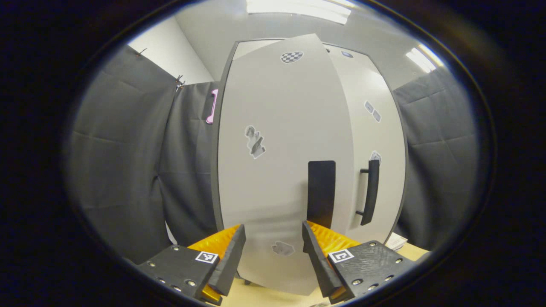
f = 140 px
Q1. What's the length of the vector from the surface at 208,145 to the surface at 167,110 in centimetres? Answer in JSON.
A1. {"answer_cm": 49.8}

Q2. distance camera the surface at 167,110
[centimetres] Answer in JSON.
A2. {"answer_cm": 74.8}

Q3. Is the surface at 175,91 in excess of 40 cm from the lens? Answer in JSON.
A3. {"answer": true}

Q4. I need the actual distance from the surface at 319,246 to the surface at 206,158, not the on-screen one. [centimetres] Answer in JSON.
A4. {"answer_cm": 82.0}

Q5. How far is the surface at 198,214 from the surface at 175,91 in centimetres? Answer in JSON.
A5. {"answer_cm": 107.0}

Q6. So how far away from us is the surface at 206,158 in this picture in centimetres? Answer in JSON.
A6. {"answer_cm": 77.1}

